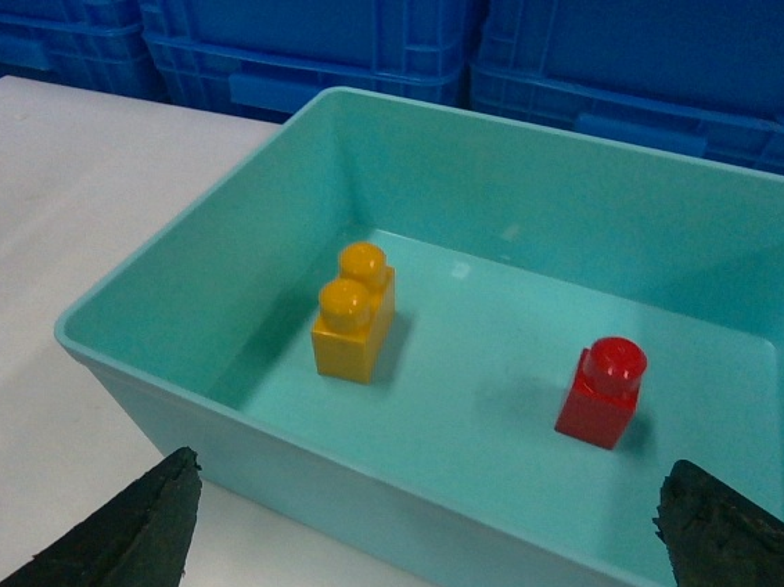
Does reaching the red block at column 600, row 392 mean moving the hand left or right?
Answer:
right
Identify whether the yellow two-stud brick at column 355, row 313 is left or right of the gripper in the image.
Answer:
left
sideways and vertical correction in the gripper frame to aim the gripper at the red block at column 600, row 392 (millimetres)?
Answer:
right by 91 millimetres, then down by 80 millimetres
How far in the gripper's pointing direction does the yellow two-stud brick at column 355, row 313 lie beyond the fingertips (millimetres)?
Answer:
roughly 171 millimetres
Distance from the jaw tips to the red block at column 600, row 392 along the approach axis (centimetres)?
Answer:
roughly 14.1 centimetres
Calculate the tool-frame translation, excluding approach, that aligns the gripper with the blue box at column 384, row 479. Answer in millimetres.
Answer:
left by 9 millimetres, then down by 47 millimetres
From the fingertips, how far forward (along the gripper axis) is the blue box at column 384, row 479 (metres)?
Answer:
roughly 0.046 metres
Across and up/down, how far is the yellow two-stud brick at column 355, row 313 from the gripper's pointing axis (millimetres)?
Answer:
left by 25 millimetres, then down by 55 millimetres
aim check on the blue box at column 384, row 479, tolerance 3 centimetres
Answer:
no
